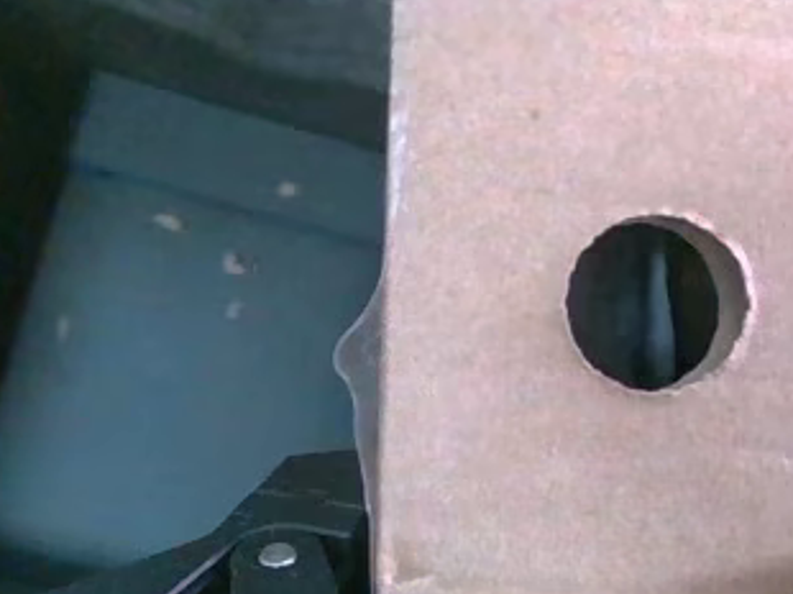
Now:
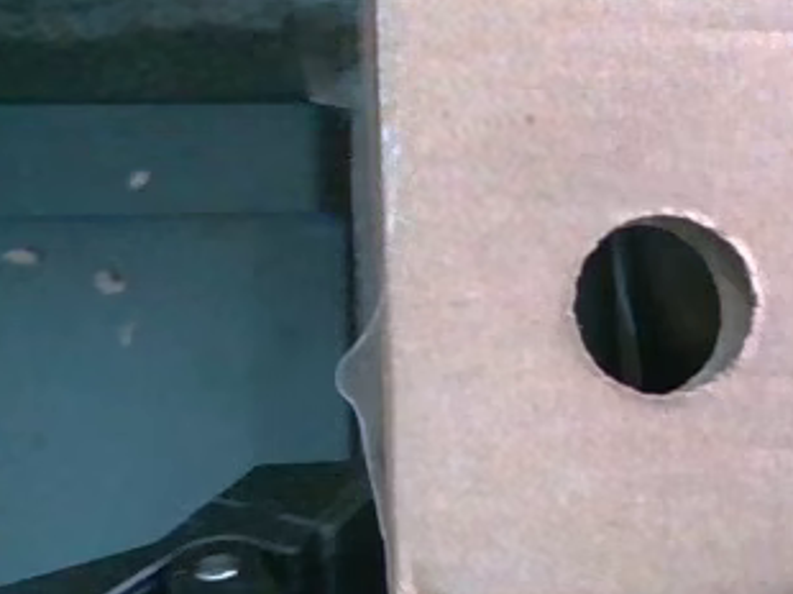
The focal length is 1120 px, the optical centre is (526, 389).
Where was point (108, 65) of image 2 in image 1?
[300, 97]
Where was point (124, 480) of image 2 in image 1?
[194, 427]
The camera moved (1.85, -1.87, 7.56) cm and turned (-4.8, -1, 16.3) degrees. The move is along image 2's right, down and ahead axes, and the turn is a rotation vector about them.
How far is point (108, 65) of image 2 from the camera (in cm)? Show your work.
Match in image 1: (300, 97)
Lens distortion: small
Without the rotation = (300, 97) rotated by (4.8, 1, -16.3) degrees = (227, 72)
Disparity in x = 227 - 108 = 119 px
Pixels from centre = 227 - 526 = -299 px
Depth = (focal length · move right - pixels from centre · move ahead) / disparity = (1120 · 1.85 - (-299) · 7.56) / 119 = (2072 - (-2260.44)) / 119 = 4332.44 / 119 = 36.4 cm
